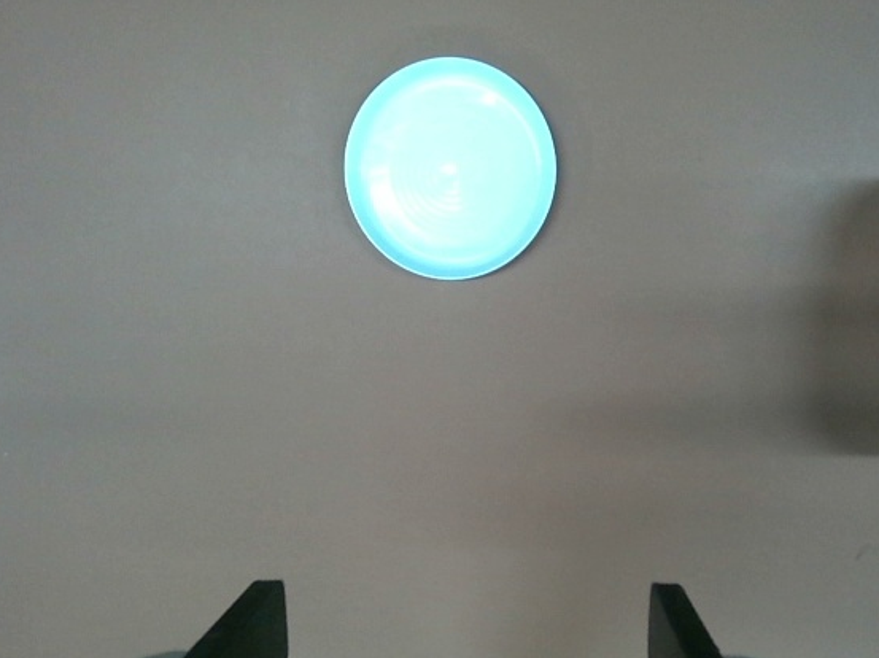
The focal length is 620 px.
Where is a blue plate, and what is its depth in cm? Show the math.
Position in the image: (449, 148)
Edges: (450, 58), (450, 278)
Apparent size = 278 − 58 = 220 px
Physical size ≈ 18.5 cm
Depth = focal length × physical size / apparent size = 620 × 18.5 / 220 = 52.1 cm
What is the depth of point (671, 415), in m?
0.592
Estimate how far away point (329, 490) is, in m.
0.623
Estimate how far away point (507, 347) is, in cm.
58.4
